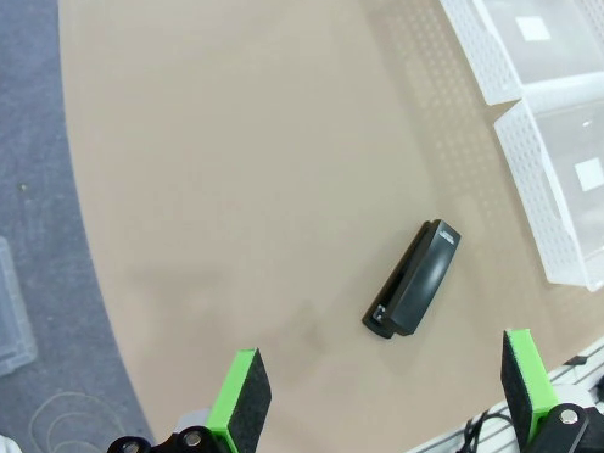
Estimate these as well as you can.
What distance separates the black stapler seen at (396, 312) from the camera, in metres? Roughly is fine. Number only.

0.36

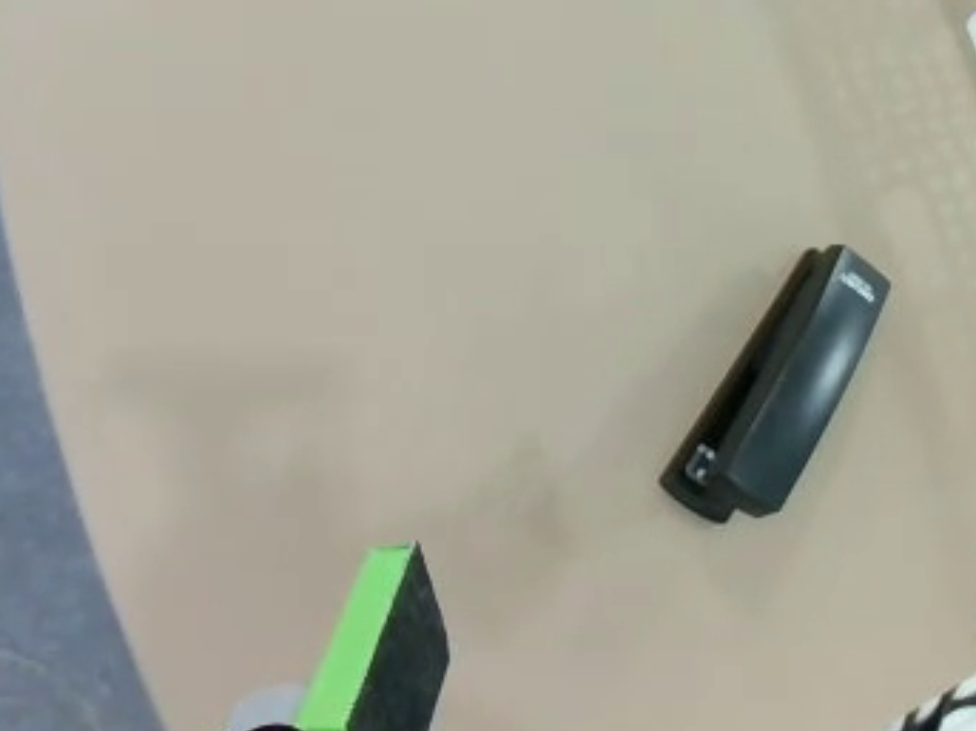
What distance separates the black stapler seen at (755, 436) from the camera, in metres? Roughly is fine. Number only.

0.37

